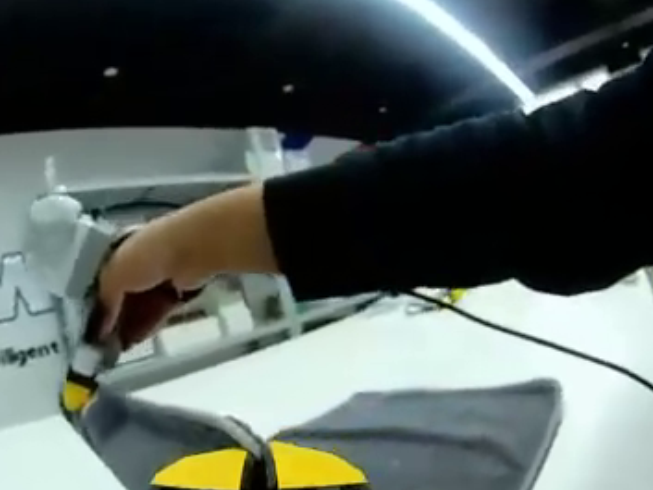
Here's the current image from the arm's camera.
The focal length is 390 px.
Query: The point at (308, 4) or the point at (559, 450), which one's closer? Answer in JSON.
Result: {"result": "point at (559, 450)"}
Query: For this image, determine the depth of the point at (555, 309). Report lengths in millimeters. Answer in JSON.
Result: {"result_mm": 731}
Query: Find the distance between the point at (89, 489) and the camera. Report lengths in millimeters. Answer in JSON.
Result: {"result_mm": 346}
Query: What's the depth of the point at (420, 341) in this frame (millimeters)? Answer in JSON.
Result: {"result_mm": 846}
